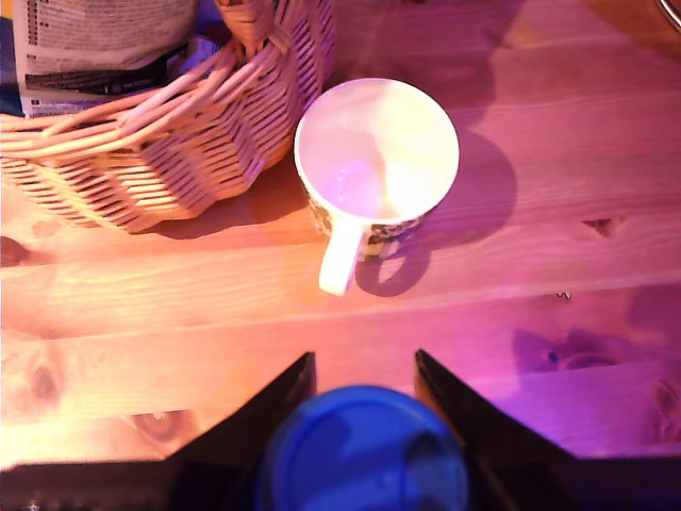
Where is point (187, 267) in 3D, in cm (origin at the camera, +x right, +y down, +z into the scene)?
(-9.3, 0.7, 29.7)

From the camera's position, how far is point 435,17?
364mm

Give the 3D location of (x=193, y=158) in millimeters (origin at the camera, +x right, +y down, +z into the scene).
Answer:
(-68, -46, 226)

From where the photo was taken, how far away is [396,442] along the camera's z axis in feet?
0.269

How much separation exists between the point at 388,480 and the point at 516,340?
0.234 m

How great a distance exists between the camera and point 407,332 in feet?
0.950

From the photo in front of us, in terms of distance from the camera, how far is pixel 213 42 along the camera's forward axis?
27.0 cm

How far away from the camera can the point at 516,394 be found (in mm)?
281

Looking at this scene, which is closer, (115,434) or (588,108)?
(115,434)

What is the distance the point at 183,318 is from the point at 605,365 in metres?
0.251

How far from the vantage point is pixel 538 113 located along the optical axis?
1.121 feet

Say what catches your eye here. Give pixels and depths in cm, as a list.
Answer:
- coffee cup [376,161]: 31.2 cm

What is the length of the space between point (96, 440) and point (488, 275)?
246 millimetres

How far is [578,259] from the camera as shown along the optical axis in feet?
1.012

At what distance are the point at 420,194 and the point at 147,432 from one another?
209 mm

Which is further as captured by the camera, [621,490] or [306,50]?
[306,50]

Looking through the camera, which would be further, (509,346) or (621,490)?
(509,346)

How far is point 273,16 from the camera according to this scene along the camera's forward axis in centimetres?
20.4
